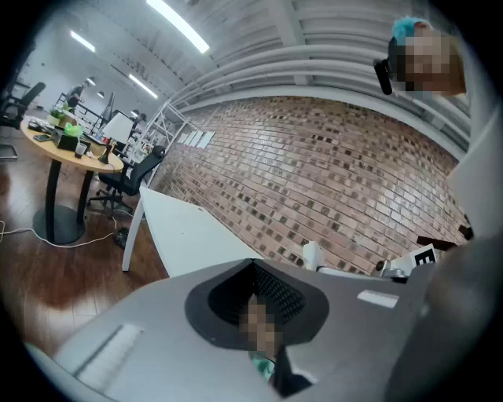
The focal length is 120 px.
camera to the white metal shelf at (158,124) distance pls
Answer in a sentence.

The picture puts the white metal shelf at (158,124) at a depth of 193.4 centimeters.

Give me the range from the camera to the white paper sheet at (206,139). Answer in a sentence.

The range from the camera to the white paper sheet at (206,139) is 156.8 centimeters.

